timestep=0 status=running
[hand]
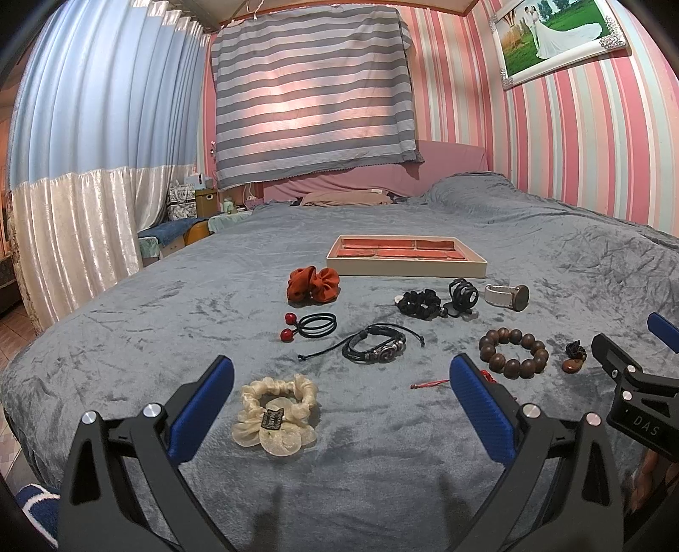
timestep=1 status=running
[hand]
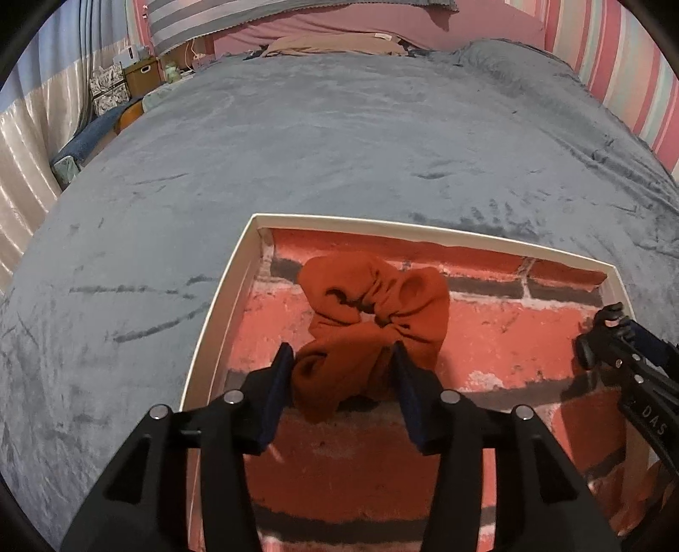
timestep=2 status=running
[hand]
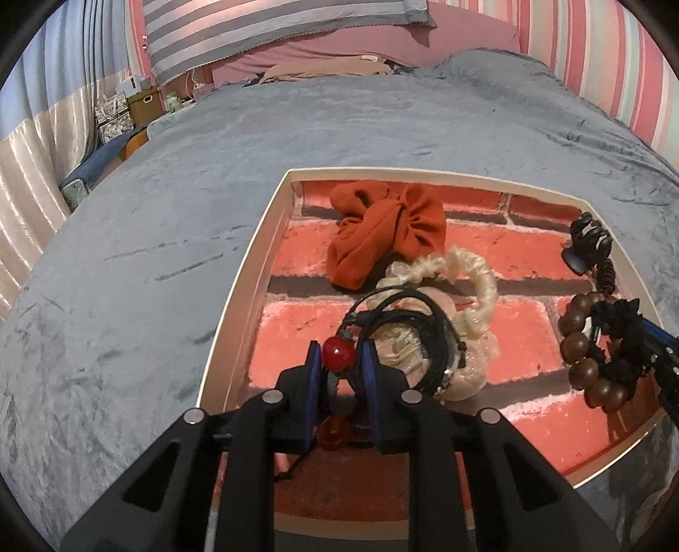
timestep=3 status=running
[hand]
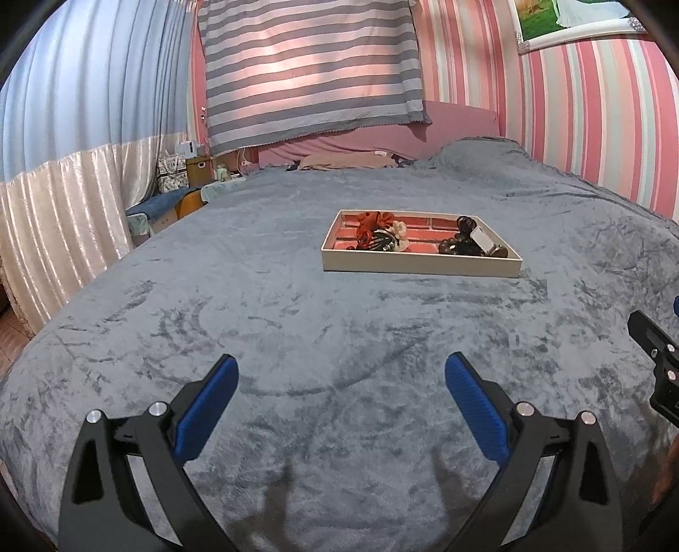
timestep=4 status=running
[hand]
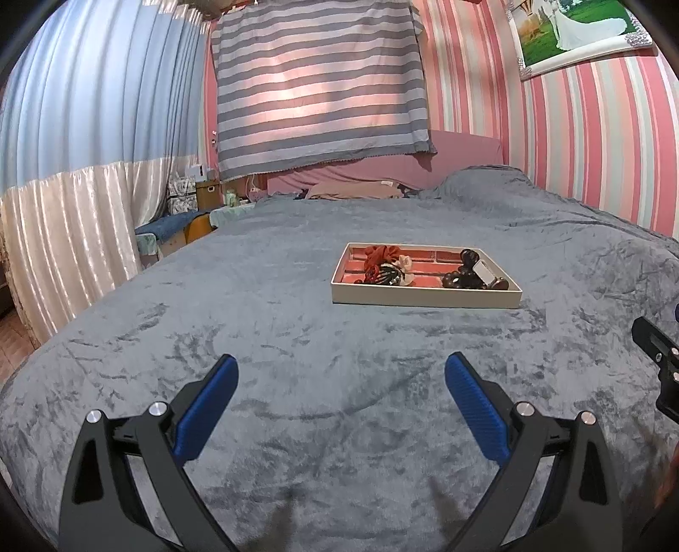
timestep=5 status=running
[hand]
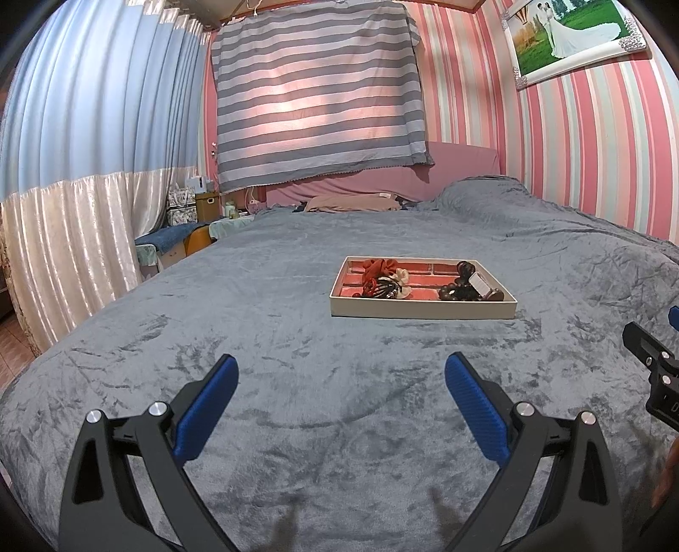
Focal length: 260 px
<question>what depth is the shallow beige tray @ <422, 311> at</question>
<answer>0.4 meters</answer>
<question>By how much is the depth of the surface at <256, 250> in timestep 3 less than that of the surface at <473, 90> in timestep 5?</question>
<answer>1.2 meters</answer>
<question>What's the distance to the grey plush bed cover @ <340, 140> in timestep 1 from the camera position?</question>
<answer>0.3 meters</answer>
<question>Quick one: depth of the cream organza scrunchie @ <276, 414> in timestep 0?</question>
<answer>0.2 meters</answer>
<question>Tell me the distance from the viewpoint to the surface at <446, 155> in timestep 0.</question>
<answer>1.9 meters</answer>
